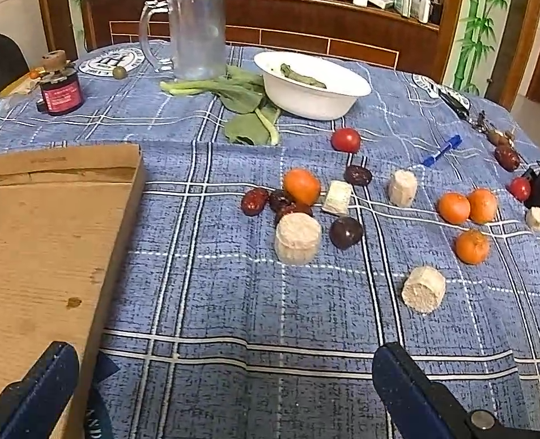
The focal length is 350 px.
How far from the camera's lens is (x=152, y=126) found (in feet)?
1.29

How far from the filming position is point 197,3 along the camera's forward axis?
1.283 ft

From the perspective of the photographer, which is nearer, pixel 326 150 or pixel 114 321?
pixel 114 321

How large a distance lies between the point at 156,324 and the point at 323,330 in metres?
0.11

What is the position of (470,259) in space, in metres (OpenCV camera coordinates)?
(0.179, 0.032, 0.271)

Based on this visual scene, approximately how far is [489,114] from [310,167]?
1.502 ft

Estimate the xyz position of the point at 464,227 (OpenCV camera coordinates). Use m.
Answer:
(0.202, 0.005, 0.319)

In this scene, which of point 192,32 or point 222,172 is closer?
point 222,172

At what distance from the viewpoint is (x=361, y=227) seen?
0.28 metres

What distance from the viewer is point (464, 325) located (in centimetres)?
23.4

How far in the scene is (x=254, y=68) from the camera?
0.54 meters

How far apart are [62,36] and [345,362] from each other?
64.57 inches

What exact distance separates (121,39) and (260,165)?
1.07 metres

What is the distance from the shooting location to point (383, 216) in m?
0.32

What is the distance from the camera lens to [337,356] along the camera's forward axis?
21.0cm

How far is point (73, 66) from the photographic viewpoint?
1.352 feet

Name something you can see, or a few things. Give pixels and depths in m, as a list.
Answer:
- dark plum [345,232]: 0.271 m
- tomato [345,140]: 0.372 m
- cardboard tray [1,269]: 0.220 m
- white bowl [313,93]: 0.378 m

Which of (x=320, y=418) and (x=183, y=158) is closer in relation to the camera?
(x=320, y=418)
